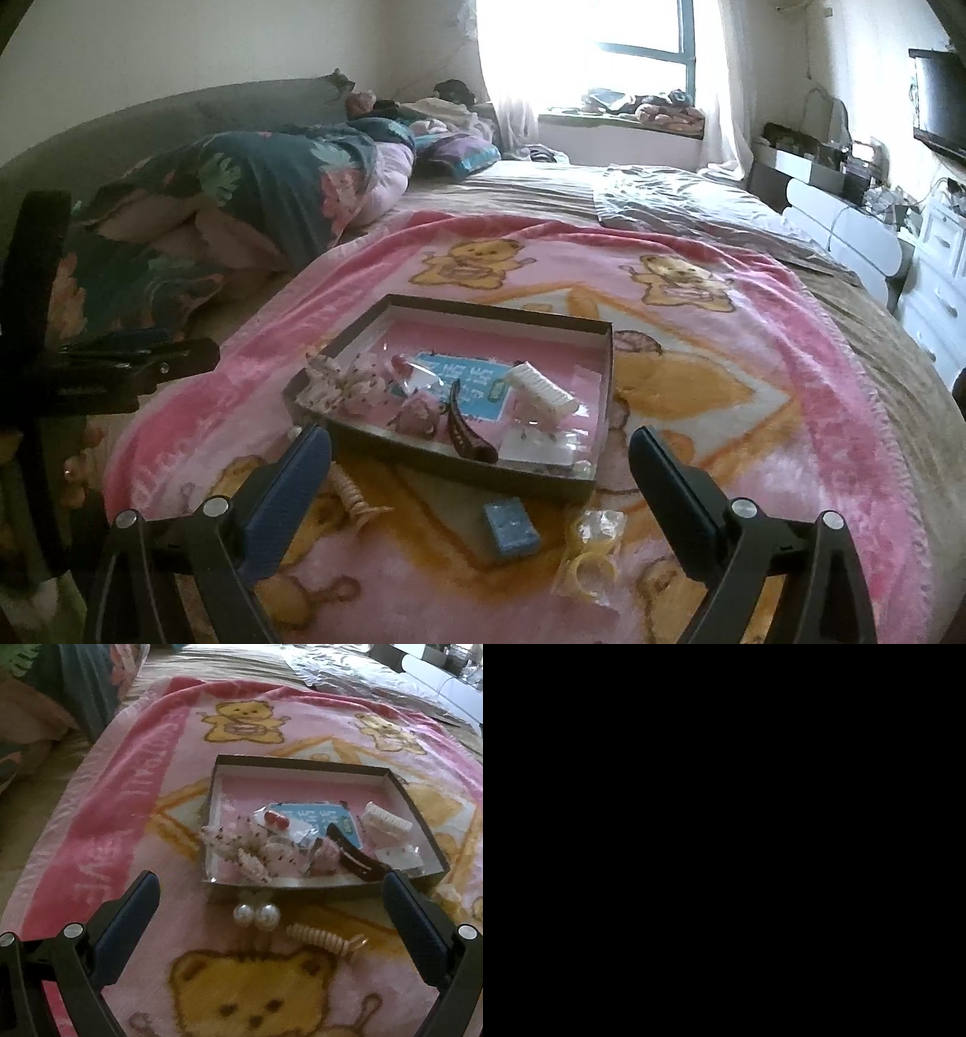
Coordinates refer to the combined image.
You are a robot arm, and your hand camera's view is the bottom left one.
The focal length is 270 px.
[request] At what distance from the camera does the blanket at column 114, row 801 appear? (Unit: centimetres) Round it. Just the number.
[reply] 38
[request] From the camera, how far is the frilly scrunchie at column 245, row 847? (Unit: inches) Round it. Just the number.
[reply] 12
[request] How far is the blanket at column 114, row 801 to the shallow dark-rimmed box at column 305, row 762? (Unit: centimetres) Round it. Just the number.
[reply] 30
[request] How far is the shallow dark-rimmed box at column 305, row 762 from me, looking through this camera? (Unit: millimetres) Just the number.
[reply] 414
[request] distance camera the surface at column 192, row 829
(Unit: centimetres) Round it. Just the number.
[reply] 35
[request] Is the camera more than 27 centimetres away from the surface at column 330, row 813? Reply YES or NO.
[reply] YES
